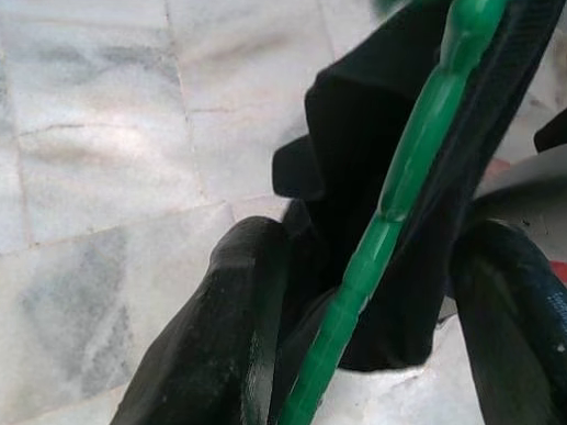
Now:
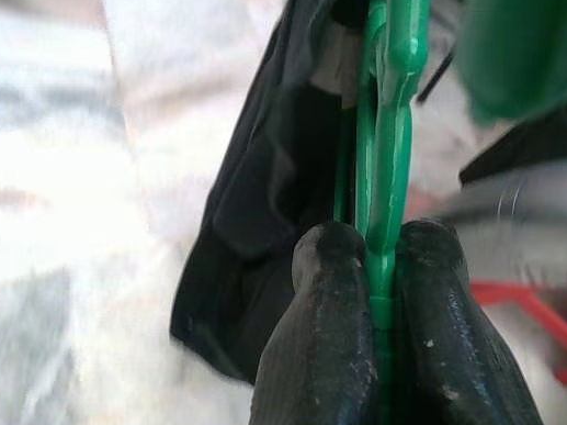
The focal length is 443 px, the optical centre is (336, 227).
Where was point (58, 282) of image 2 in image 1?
[115, 239]
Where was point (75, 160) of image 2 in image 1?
[131, 120]
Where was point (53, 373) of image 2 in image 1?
[109, 328]
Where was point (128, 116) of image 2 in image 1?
[183, 74]
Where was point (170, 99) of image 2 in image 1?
[224, 56]
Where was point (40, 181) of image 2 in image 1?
[98, 140]
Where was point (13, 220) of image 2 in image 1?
[74, 178]
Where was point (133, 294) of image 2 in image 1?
[184, 255]
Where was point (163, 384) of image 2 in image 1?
hidden
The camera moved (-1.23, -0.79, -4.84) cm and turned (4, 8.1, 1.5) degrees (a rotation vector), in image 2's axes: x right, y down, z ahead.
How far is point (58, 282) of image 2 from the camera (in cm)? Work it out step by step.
Same point in image 1: (115, 239)
Lens distortion: small
Corrected for the turn = (115, 239) rotated by (-4, -8.1, -1.5) degrees = (30, 280)
Disparity in x = 30 - 58 = -28 px
Pixels from centre = 30 - 336 = -306 px
Depth = (focal length · move right - pixels from centre · move ahead) / disparity = (443 · (-1.23) - (-306) · (-4.84)) / (-28) = (-544.89 - 1481.04) / (-28) = -2025.93 / (-28) = 72.4 cm
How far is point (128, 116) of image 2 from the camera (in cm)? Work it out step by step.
Same point in image 1: (183, 74)
Lens distortion: small
Corrected for the turn = (183, 74) rotated by (-4, -8.1, -1.5) degrees = (109, 105)
Disparity in x = 109 - 128 = -19 px
Pixels from centre = 109 - 336 = -227 px
Depth = (focal length · move right - pixels from centre · move ahead) / disparity = (443 · (-1.23) - (-227) · (-4.84)) / (-19) = (-544.89 - 1098.68) / (-19) = -1643.57 / (-19) = 86.5 cm
